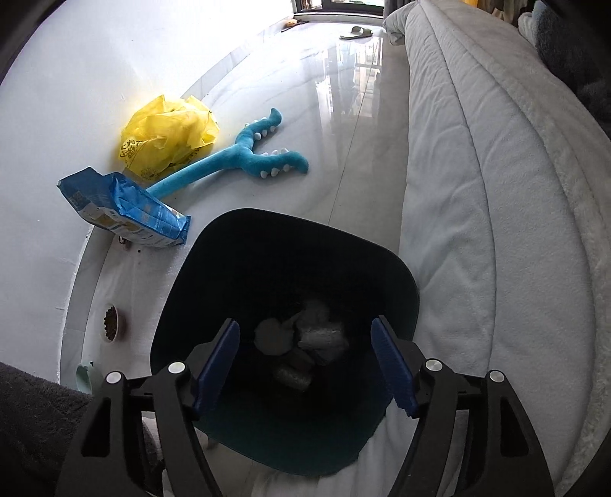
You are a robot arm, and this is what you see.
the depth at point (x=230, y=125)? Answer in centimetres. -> 68.7 cm.
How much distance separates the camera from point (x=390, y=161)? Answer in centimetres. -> 55.5 cm.
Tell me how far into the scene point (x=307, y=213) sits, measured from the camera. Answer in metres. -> 0.533 m.
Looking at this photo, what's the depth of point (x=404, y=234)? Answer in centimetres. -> 26.9 cm.
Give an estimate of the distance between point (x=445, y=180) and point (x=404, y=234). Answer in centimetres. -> 12.3 cm.
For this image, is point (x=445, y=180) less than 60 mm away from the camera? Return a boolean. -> False
